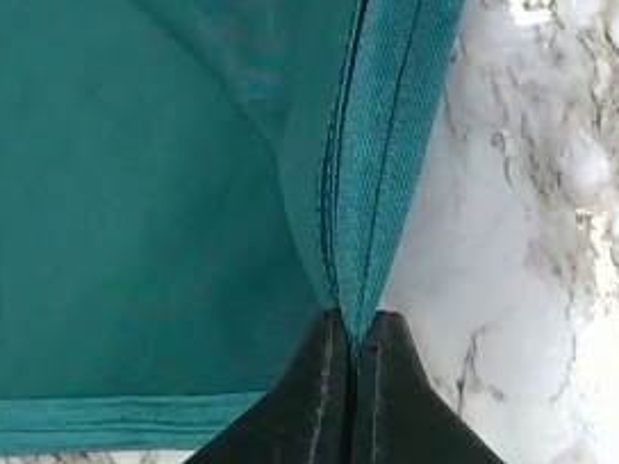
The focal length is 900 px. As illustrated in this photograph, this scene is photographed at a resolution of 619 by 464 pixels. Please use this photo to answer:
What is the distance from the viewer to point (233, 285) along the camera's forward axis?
0.238m

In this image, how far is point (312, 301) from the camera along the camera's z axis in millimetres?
235

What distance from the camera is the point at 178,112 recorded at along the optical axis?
23.6 centimetres

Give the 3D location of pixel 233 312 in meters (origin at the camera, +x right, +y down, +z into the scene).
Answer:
(-0.020, 0.021, 0.239)

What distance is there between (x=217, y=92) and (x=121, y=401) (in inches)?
3.42

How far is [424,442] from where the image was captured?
3.54 inches

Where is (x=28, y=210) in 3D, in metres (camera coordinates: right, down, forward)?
(-0.074, -0.006, 0.246)

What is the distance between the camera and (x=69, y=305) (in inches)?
9.73

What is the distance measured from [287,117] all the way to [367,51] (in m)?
0.076

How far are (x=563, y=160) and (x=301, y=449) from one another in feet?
0.505

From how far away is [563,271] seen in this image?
0.227 m

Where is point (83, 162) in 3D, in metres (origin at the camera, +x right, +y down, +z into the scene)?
(-0.059, -0.018, 0.242)

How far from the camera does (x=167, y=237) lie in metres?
0.240

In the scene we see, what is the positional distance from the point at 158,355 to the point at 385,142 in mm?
116

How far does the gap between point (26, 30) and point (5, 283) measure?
67 millimetres

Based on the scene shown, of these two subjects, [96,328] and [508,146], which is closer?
[508,146]

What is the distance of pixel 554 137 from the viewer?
0.223 m

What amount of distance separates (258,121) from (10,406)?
0.342 ft

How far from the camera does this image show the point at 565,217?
0.738 ft
